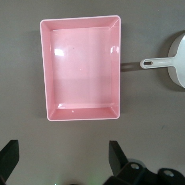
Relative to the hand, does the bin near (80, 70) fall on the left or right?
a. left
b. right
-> b
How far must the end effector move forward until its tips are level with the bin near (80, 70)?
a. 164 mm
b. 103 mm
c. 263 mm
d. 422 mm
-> d
